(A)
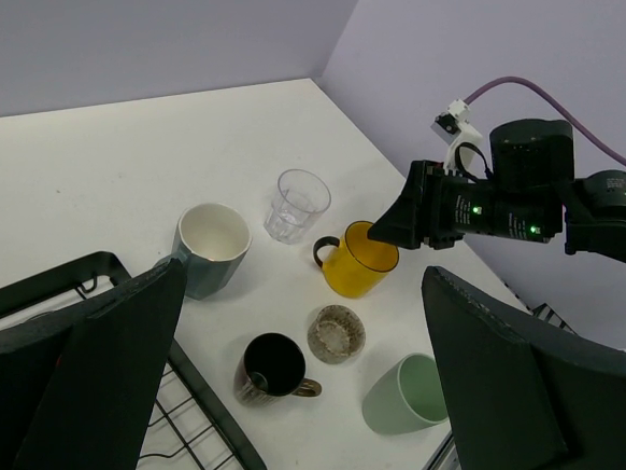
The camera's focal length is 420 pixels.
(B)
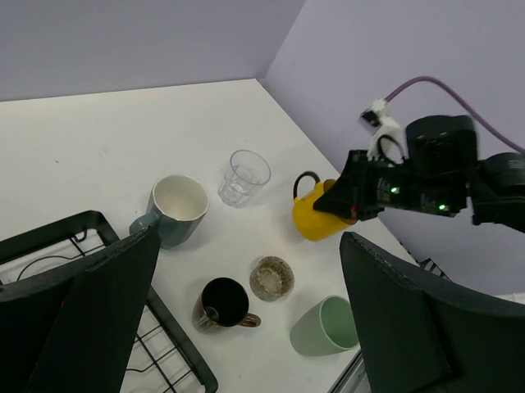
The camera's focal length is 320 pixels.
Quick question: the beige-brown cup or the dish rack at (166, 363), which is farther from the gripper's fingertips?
The beige-brown cup
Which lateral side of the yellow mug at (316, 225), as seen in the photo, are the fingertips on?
Left
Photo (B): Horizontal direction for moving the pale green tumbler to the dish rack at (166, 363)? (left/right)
Left
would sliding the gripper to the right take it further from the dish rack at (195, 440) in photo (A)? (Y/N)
Y
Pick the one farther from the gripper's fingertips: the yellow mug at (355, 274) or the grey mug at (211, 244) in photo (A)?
The yellow mug
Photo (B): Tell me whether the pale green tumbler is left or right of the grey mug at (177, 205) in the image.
Right
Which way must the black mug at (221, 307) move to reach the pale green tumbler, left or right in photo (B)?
Right
